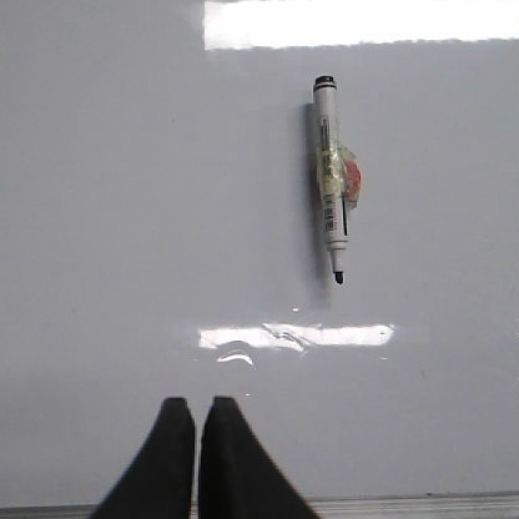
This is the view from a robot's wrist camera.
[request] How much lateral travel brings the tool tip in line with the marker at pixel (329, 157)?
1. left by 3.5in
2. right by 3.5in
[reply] 2
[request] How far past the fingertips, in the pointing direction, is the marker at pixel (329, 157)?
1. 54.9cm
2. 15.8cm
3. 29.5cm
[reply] 3
